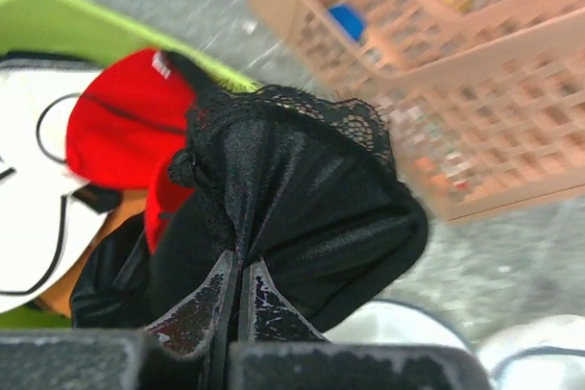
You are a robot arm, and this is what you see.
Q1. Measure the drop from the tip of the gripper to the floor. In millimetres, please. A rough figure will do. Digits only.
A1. 259

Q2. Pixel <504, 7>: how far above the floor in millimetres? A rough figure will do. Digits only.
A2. 141

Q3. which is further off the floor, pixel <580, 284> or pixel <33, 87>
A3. pixel <33, 87>

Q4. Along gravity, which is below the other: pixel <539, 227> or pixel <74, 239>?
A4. pixel <539, 227>

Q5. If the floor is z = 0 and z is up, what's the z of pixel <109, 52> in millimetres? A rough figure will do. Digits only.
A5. 46

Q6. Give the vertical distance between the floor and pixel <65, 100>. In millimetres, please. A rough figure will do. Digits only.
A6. 48

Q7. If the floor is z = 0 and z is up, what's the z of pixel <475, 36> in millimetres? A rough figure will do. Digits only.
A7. 104

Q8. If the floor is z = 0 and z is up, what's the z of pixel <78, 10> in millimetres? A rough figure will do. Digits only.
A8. 79

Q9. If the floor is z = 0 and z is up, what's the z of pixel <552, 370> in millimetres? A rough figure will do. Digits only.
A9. 70

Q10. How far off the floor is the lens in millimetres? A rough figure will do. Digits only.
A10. 409

